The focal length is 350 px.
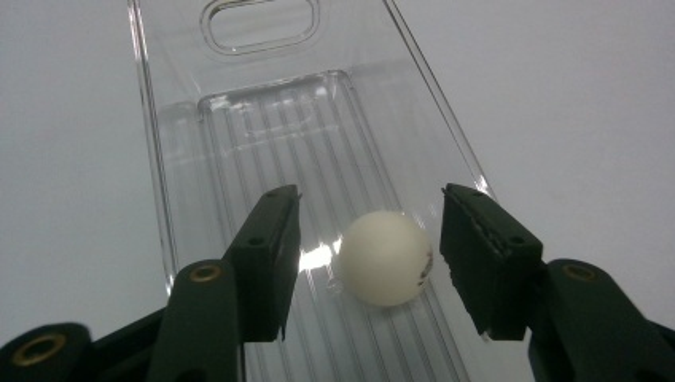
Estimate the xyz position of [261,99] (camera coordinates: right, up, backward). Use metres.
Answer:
(-0.045, 0.054, -0.204)

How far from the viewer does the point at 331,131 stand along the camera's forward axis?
0.200 meters

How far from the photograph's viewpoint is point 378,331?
0.163 m

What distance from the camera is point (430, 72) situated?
0.716ft

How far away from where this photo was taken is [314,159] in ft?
0.632

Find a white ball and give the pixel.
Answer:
[386,258]

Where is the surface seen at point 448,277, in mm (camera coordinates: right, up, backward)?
(55, -43, -173)

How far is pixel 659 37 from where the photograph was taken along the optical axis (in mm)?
239

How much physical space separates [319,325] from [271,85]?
138 mm

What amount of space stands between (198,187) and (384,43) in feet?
0.479

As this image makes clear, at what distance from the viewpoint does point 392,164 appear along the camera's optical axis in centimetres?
19.4

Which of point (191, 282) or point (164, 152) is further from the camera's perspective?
point (164, 152)

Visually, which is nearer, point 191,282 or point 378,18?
point 191,282

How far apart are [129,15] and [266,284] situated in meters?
0.228

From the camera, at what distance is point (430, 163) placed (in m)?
0.195

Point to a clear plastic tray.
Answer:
(171, 150)

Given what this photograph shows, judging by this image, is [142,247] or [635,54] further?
[635,54]

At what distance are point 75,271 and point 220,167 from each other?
0.085 meters

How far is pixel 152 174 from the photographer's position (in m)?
0.183
